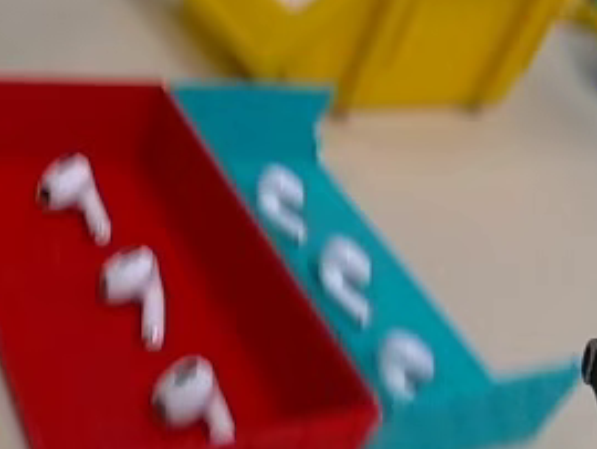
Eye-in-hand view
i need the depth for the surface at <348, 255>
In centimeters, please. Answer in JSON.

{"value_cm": 30.1}

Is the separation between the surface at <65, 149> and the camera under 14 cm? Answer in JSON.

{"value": false}

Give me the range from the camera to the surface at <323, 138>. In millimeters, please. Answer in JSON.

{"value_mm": 392}

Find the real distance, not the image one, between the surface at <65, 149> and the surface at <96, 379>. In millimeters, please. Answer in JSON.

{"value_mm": 100}

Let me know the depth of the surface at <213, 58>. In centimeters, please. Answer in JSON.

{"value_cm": 42.0}

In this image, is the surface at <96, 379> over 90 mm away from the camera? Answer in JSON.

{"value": true}

